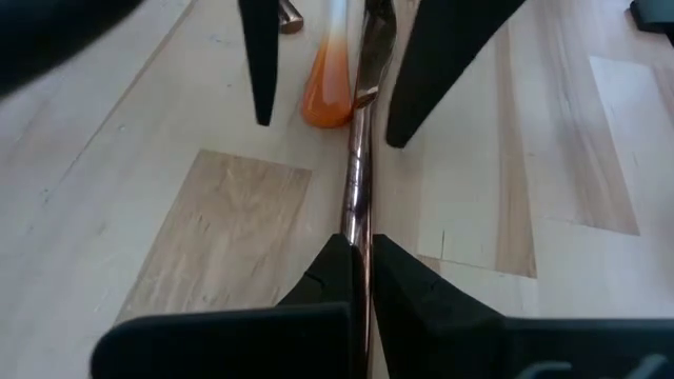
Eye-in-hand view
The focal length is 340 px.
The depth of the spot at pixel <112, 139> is 12.2 cm.
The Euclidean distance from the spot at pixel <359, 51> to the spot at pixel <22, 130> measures 13.2 cm.
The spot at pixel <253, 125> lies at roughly 12.9 cm from the camera.
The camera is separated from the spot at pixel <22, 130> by 12.1 cm.
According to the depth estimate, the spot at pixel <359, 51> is 14.8 cm from the camera.
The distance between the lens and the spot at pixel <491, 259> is 11.1 cm.
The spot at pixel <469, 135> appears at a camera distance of 13.3 cm.
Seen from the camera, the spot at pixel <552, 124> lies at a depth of 13.9 cm.
